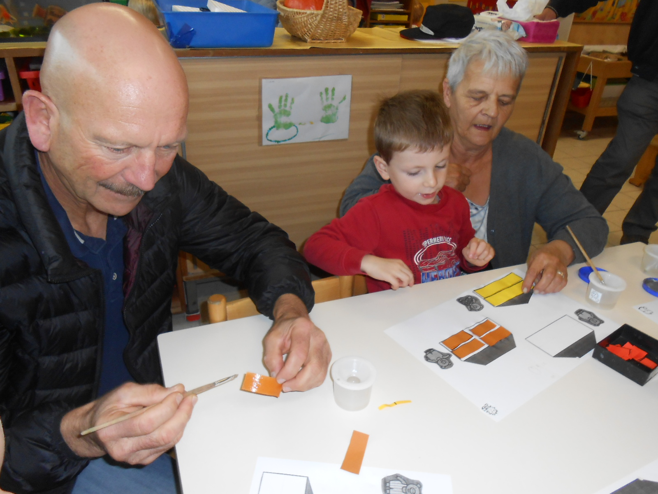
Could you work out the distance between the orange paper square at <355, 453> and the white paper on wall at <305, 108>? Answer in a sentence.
The straight-line distance between the orange paper square at <355, 453> and the white paper on wall at <305, 108> is 3.8 feet.
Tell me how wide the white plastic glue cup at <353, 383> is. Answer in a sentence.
Side to side, the width of the white plastic glue cup at <353, 383> is about 0.2 feet.
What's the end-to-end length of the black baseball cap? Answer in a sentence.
In real life, the black baseball cap is about 0.7 feet long.
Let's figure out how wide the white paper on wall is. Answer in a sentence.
To fit around the white paper on wall, the fingers should spread 0.8 feet.
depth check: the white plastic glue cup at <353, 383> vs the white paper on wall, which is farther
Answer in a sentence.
Of the white plastic glue cup at <353, 383> and the white paper on wall, the more remote from the camera is the white paper on wall.
